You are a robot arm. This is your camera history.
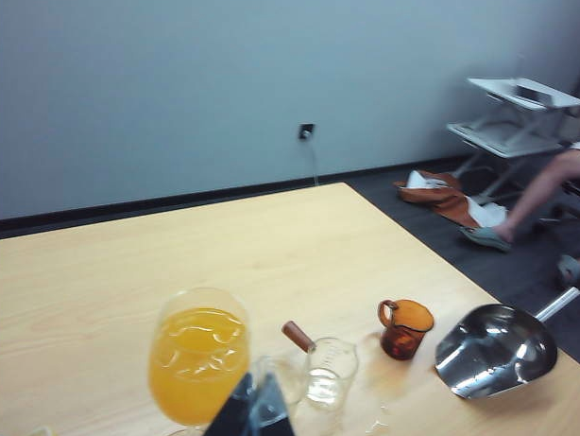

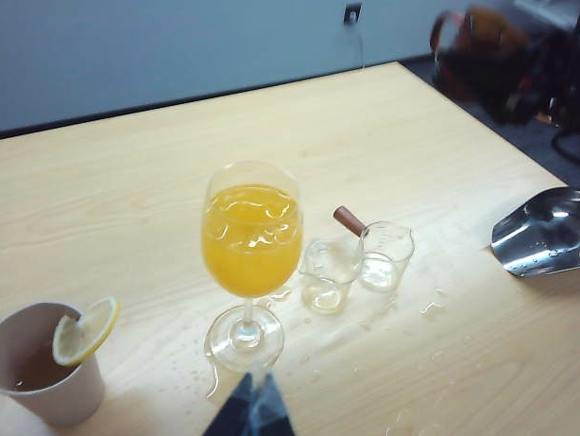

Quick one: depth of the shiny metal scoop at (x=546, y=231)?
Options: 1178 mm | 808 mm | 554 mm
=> 554 mm
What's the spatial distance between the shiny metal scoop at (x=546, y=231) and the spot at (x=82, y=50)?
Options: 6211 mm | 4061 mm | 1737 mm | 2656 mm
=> 1737 mm
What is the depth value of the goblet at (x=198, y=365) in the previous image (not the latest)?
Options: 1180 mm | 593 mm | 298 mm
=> 298 mm
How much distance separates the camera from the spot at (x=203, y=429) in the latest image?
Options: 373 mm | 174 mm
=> 373 mm
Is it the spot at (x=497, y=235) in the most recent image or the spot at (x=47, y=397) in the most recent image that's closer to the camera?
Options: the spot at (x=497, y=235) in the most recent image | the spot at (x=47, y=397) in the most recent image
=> the spot at (x=47, y=397) in the most recent image
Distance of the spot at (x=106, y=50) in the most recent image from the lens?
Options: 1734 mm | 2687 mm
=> 1734 mm
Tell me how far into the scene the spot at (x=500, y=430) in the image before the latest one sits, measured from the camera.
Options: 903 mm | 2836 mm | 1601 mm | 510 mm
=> 510 mm
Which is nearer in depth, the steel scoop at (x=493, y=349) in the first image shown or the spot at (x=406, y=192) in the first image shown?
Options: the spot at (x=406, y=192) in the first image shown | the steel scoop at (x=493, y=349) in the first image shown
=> the steel scoop at (x=493, y=349) in the first image shown
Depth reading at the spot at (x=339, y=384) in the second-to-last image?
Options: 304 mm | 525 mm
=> 525 mm
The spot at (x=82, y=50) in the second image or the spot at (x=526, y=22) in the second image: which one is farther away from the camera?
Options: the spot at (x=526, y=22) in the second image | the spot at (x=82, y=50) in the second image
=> the spot at (x=526, y=22) in the second image
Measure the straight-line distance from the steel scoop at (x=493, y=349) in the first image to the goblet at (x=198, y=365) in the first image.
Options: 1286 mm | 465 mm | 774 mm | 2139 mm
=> 465 mm
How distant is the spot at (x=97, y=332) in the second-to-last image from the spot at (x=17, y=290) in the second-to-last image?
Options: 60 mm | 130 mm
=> 130 mm
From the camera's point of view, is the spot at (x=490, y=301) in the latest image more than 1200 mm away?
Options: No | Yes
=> No
